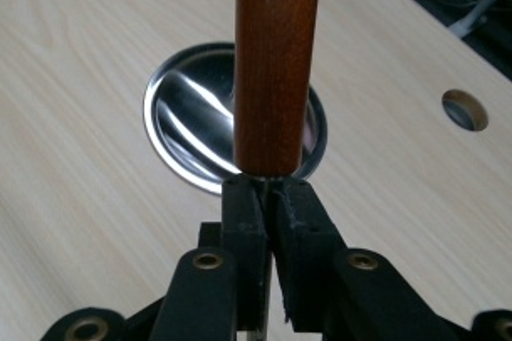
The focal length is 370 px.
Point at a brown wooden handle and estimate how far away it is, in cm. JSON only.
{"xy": [277, 2], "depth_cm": 7.8}
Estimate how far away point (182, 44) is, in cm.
31.4
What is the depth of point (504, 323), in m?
0.057
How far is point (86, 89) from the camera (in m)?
0.276
